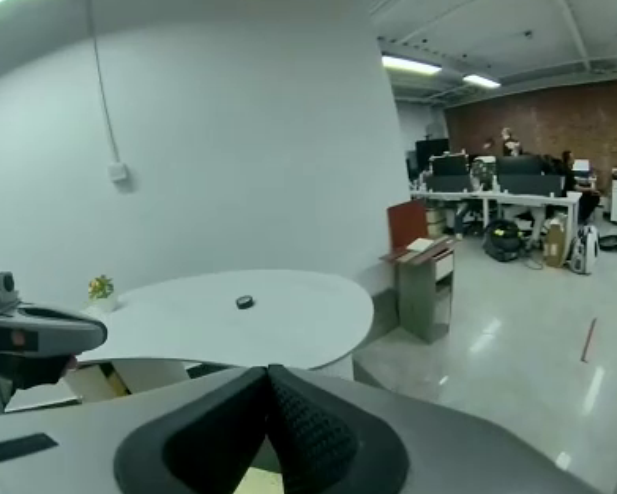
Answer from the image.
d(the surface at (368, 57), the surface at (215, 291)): 195 cm.
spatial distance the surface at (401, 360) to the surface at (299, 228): 118 cm.
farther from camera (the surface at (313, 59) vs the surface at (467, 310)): The surface at (467, 310).
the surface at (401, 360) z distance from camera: 159 cm.
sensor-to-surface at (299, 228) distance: 149 cm.
